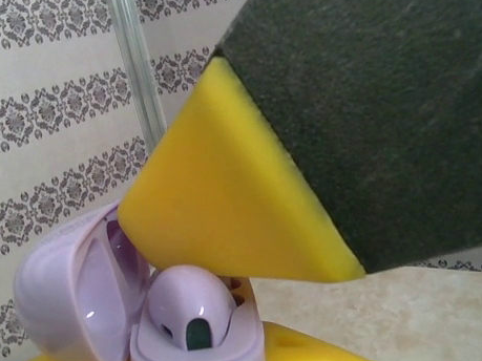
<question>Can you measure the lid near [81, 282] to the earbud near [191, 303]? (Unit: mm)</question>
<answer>18 millimetres</answer>
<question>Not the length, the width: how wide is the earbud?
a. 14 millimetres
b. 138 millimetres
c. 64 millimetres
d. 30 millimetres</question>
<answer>a</answer>
